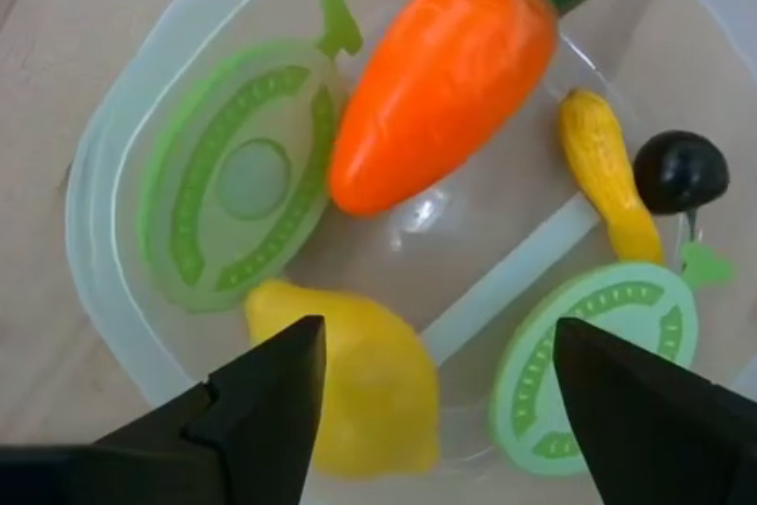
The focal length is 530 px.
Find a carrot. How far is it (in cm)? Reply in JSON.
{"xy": [467, 46], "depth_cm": 13.1}
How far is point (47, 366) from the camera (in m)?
0.173
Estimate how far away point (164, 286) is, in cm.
14.4
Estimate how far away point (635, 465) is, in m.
0.077
